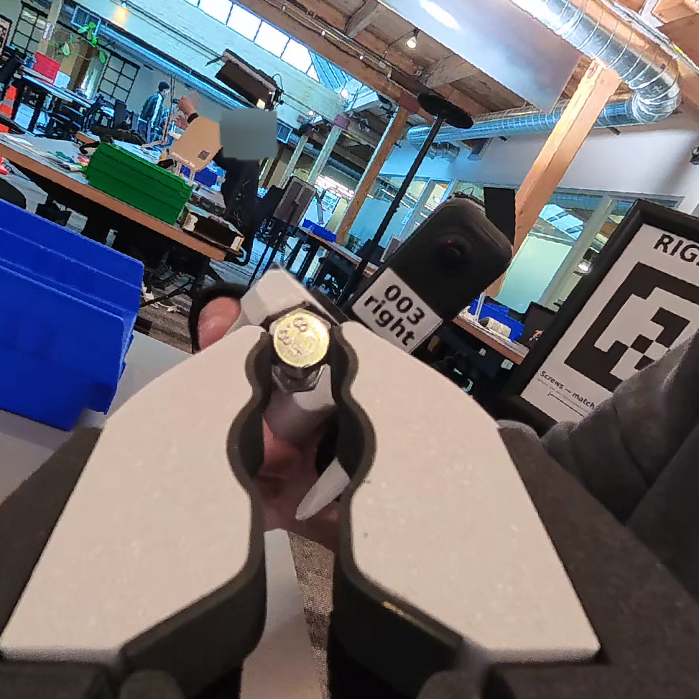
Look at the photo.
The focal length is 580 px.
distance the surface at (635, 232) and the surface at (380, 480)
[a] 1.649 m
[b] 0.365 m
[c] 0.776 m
c

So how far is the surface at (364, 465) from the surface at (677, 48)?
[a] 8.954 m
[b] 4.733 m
b

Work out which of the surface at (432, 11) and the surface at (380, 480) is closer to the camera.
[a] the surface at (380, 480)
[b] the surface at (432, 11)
a

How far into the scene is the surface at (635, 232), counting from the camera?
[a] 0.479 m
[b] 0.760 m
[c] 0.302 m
b

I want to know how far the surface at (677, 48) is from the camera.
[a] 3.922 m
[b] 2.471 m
a

